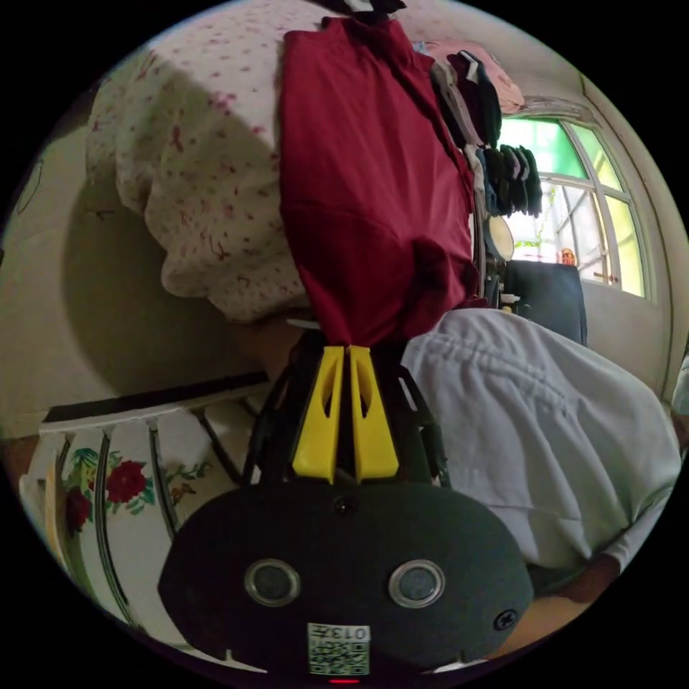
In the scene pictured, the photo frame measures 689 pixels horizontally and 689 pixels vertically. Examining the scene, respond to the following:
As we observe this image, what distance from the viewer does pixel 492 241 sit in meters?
1.021

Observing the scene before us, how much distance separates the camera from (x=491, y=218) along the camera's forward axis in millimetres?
972

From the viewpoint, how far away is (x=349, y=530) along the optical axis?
1.56 inches

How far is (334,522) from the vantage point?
0.136 feet

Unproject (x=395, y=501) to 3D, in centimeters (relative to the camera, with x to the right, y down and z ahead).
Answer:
(1.3, 4.2, 4.6)

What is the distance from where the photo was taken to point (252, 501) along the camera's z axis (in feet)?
0.147

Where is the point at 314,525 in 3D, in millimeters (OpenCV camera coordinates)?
(-9, 46, 41)

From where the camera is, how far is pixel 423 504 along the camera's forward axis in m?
0.044

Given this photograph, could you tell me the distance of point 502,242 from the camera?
105.4 cm

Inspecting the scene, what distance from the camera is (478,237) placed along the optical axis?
0.799 m

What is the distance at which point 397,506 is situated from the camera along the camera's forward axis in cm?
4.5
